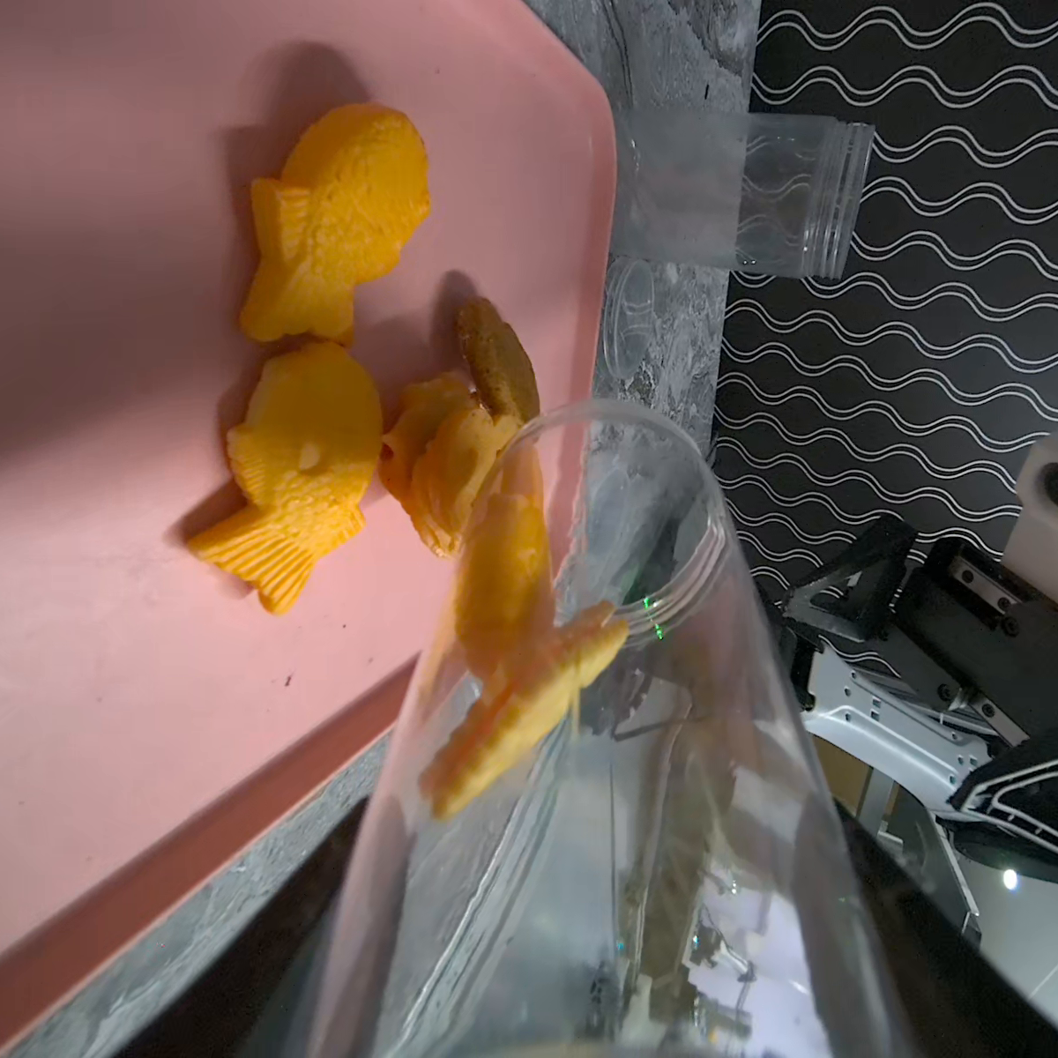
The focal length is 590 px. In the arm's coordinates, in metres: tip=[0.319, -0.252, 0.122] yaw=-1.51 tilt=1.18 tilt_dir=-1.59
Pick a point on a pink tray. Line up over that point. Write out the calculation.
Pink tray: pixel (48, 718)
Going straight down, the gripper lands at: (163, 647)
Error right in the picture ≈ -0.022 m
Error up in the picture ≈ 0.002 m
Picture right, in the arm's axes = (cos(yaw), sin(yaw)) = (cos(-1.51), sin(-1.51)) = (0.061, -0.998)
Picture up, in the arm's axes = (-sin(yaw), cos(yaw)) = (0.998, 0.061)
Move = error right × picture right + error up × picture up = -0.022 × (0.061, -0.998) + 0.002 × (0.998, 0.061) = (0.001, 0.022) m
Target = tip + move = (0.319, -0.252) + (0.001, 0.022) = (0.320, -0.230) m
Length of the move = √(0.001² + 0.022²) = 0.022 m
Lined up before moving (within 0.02 m)? 0.022 ≥ 0.02, so no
